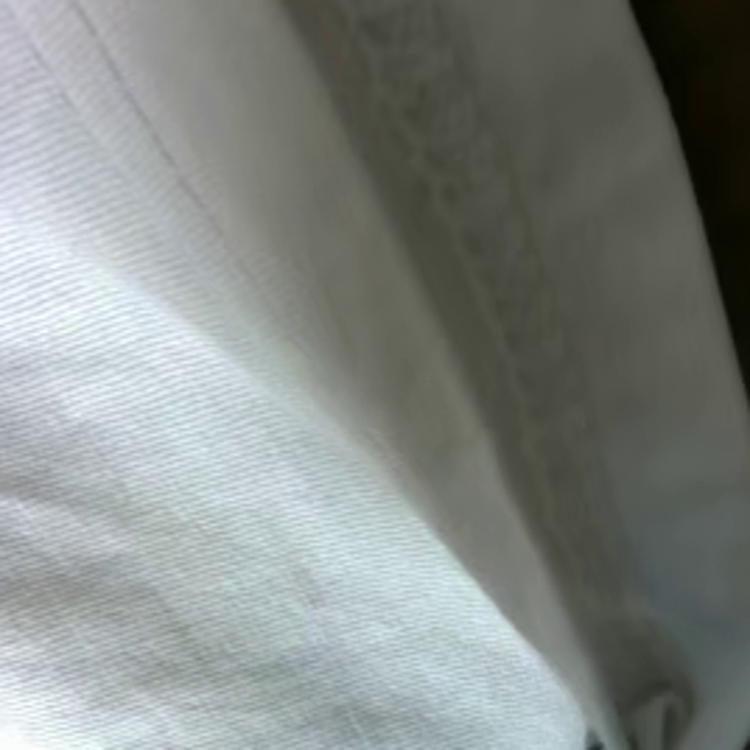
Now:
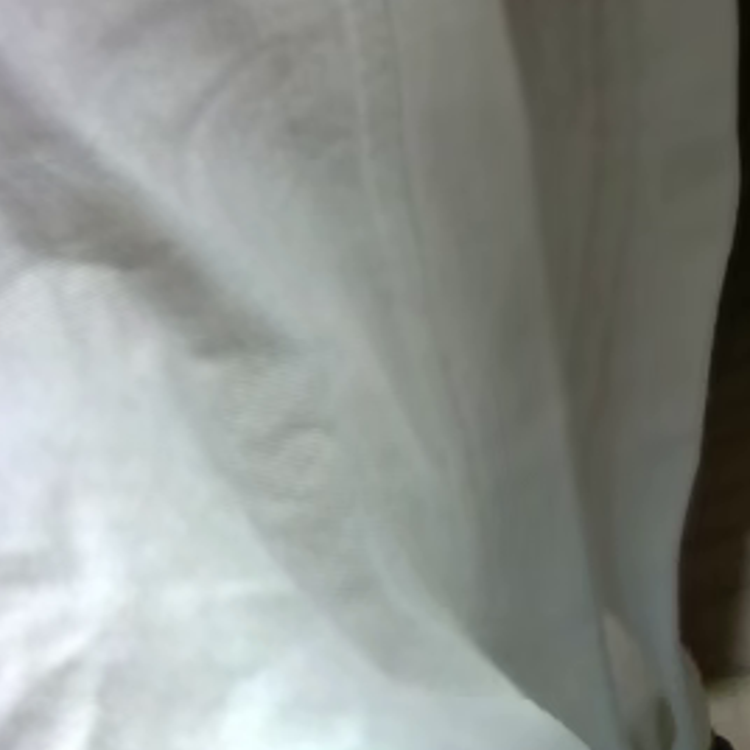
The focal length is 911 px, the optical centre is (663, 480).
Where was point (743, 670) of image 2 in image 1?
out of view
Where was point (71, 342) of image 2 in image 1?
out of view
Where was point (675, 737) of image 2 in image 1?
on the gripper
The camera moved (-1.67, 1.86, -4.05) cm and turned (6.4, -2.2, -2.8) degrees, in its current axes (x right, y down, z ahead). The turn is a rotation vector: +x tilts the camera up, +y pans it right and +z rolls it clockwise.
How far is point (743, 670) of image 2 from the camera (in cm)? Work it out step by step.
Same point in image 1: out of view, so can't triangulate
Estimated depth ~ 13.9 cm
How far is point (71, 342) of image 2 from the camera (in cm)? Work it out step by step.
Same point in image 1: out of view, so can't triangulate
Estimated depth ~ 14.3 cm
